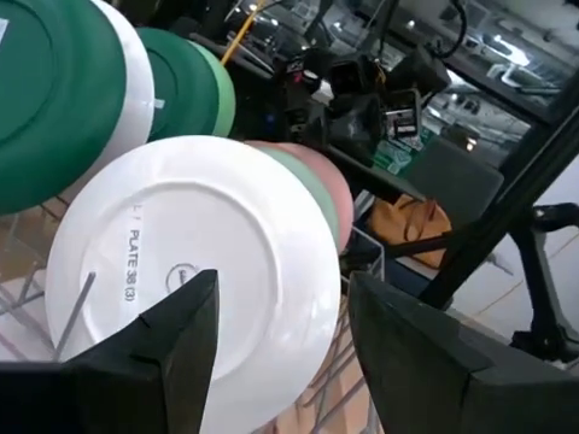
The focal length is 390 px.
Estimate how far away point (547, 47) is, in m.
2.941
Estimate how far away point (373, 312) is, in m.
0.087
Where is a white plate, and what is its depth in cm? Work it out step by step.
Position in the image: (199, 254)
Edge pixels: (49, 260), (339, 302)
Apparent span = sqrt((339 - 49)^2 + (302 - 260)^2) = 293 px
Physical span: about 21.0 cm
Distance from the camera = focal length * physical span / apparent span = 390 * 21.0 / 293 = 28.0 cm
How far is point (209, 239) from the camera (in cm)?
26.3
